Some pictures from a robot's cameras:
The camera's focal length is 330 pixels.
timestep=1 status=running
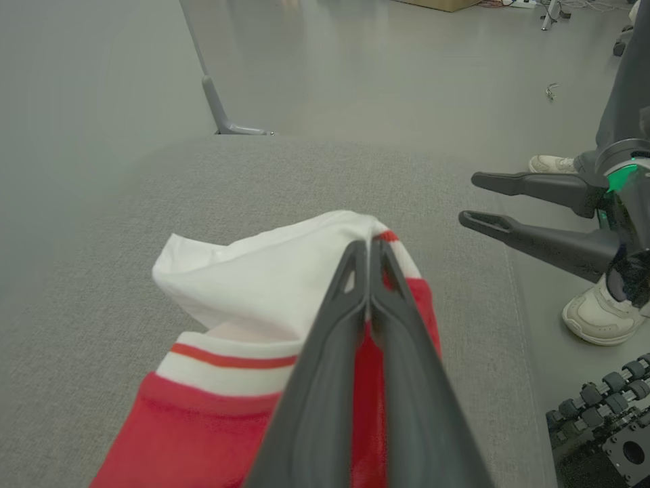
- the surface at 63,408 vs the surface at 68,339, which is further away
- the surface at 68,339
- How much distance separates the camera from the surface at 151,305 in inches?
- about 11.1 in
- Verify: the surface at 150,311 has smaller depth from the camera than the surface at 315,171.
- yes
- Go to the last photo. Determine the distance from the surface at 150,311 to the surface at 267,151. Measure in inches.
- about 8.4 in
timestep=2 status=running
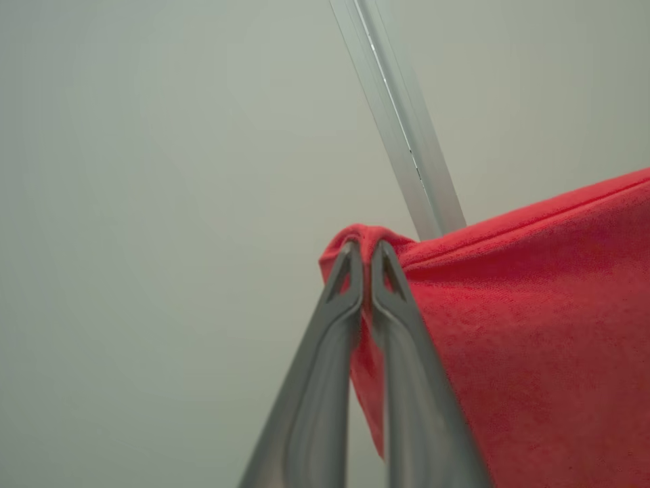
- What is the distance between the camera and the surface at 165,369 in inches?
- about 13.2 in
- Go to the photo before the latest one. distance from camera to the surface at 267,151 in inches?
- about 15.5 in
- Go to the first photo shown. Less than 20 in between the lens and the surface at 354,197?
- yes
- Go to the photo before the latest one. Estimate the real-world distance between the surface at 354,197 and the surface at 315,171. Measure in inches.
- about 2.4 in
